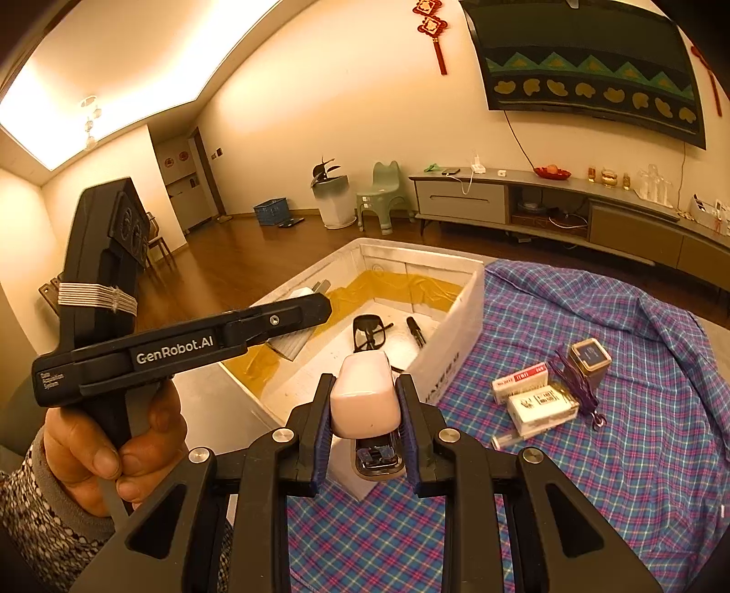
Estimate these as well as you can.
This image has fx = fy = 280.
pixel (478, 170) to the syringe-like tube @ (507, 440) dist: 164 centimeters
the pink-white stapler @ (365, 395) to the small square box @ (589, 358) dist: 32 centimeters
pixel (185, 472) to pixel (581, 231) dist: 167 centimeters
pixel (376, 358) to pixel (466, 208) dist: 165 centimeters
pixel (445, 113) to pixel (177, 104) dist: 391 centimeters
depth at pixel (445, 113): 150 centimeters
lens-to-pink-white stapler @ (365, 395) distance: 9 centimeters
